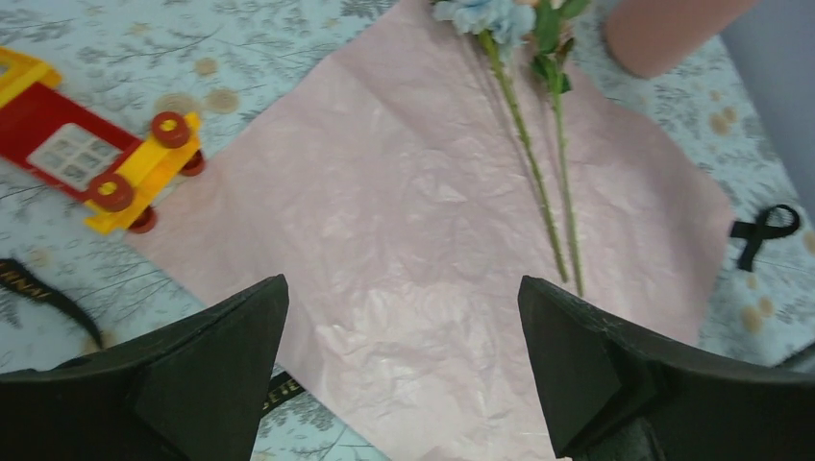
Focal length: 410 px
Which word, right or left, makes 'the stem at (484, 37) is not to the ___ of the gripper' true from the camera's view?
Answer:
left
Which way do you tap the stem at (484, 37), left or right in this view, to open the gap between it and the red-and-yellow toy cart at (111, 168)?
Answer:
right
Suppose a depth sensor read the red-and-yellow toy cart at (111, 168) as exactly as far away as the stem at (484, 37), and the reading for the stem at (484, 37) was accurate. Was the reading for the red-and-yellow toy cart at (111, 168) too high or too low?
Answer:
too high
